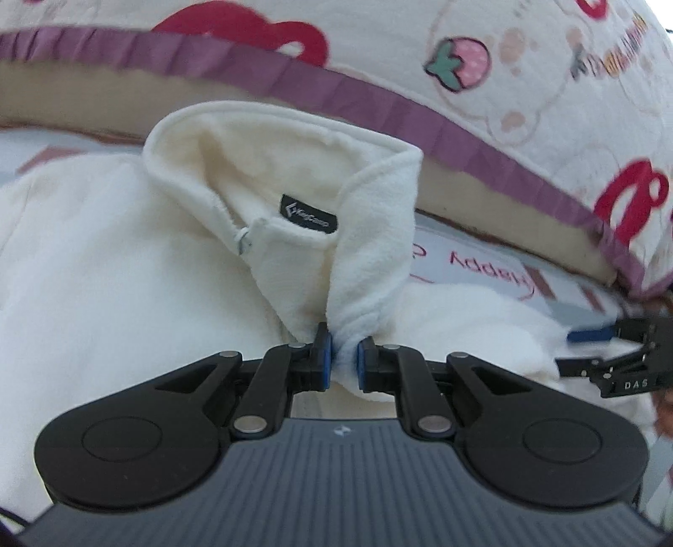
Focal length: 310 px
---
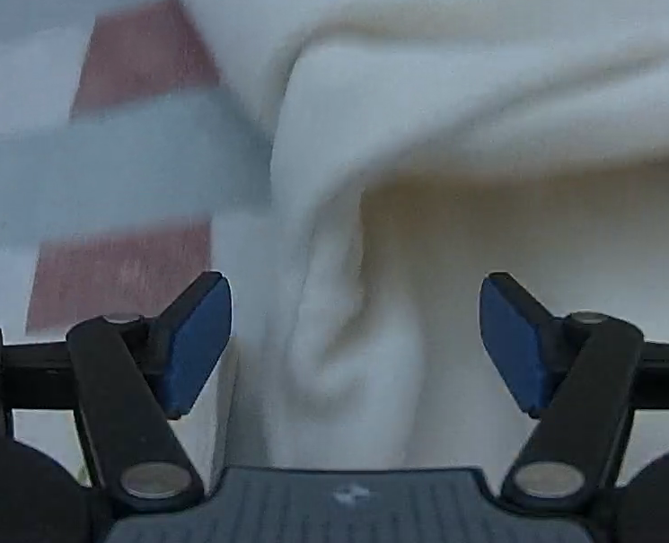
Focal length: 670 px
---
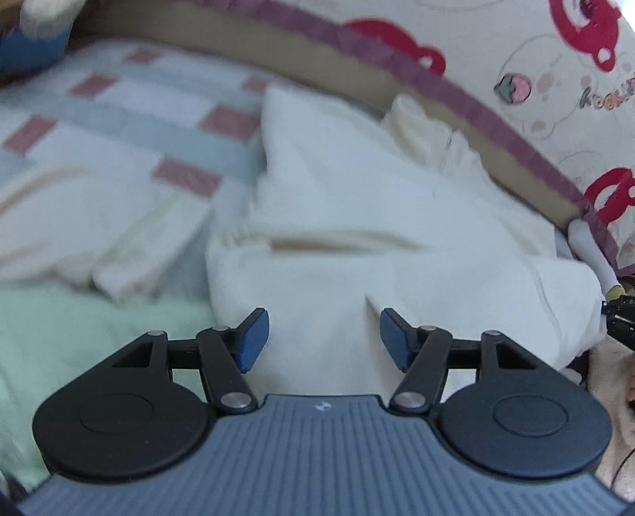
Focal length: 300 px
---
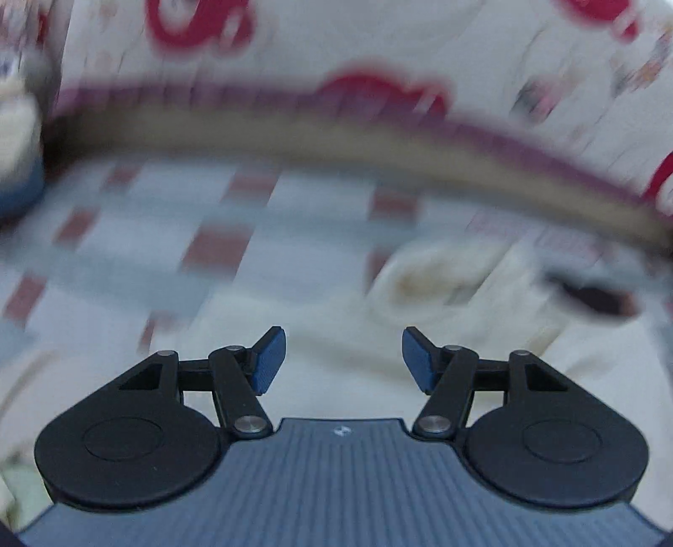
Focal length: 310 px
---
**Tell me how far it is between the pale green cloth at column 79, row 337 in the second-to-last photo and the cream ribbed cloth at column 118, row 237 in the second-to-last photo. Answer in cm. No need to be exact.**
8 centimeters

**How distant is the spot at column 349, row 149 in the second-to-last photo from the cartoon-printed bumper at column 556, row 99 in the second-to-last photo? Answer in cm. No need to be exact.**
46 centimeters

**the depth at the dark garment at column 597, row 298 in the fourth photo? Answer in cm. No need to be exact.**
36 centimeters

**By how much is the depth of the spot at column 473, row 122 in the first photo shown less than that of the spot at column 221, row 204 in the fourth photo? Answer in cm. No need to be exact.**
8 centimeters

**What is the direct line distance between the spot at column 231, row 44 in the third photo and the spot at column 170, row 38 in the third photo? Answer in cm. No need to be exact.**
14 centimeters

